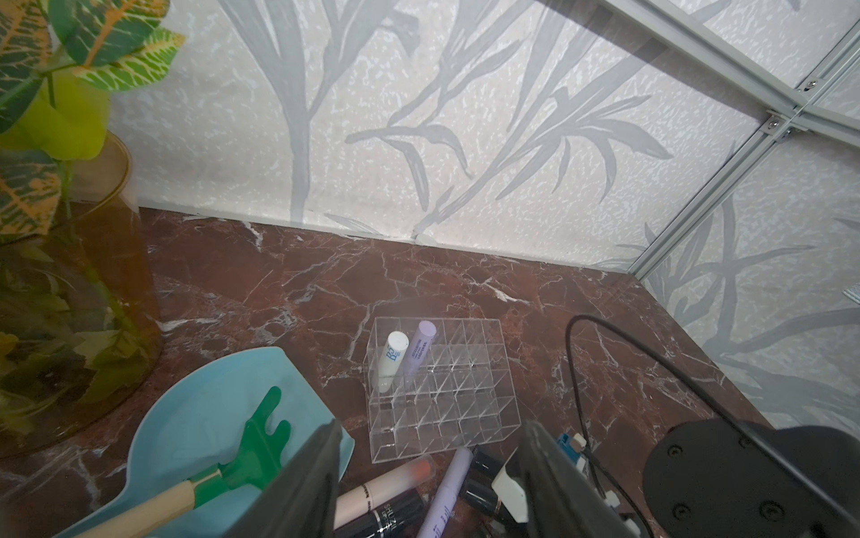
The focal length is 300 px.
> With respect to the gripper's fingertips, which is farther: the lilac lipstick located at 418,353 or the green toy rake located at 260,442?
green toy rake
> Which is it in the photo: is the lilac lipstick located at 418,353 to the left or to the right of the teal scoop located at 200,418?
right
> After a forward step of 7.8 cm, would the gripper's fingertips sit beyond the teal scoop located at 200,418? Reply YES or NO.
NO
